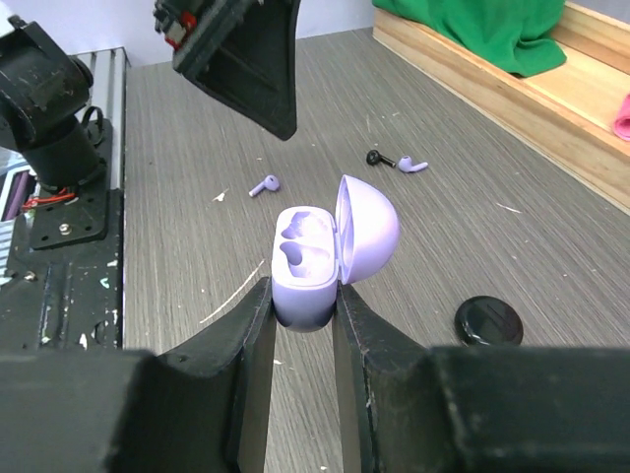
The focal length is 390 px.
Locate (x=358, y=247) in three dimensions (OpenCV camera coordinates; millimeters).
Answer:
(14, 2, 108)

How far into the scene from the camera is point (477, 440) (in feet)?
0.095

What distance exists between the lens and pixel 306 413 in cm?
27.0

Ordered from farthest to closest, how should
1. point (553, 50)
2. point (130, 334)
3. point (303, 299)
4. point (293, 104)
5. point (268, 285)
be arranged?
1. point (553, 50)
2. point (130, 334)
3. point (293, 104)
4. point (268, 285)
5. point (303, 299)

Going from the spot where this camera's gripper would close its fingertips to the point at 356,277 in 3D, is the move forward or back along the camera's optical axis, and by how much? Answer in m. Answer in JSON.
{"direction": "back", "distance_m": 0.036}

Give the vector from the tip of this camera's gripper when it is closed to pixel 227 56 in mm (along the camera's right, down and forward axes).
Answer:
(-41, -115, 53)

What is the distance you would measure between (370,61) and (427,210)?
0.298 m

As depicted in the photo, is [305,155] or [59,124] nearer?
[59,124]

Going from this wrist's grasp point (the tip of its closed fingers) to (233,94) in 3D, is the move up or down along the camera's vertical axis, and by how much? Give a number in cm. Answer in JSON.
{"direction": "up", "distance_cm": 10.1}

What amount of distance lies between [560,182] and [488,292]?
16.9cm

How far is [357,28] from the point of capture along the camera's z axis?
26.79 inches

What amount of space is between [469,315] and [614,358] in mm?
278

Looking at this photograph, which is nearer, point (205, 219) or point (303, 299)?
point (303, 299)

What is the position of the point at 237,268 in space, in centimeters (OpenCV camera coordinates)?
(-6.5, 2.5, 34.8)

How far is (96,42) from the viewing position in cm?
60.9

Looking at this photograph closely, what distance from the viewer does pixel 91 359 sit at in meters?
0.033

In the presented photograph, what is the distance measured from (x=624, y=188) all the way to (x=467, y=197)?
0.466ft

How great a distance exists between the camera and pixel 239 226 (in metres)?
0.379

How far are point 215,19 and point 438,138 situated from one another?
335 millimetres

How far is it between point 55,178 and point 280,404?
1.039 feet

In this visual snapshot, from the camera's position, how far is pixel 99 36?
0.605 metres

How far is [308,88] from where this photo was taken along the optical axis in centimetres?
52.9

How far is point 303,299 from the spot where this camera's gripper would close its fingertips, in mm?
36

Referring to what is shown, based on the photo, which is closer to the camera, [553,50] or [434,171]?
[434,171]

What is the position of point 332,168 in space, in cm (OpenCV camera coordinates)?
(2.5, -8.0, 42.6)

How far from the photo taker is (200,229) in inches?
14.90

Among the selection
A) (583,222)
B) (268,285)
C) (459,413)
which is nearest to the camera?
(459,413)
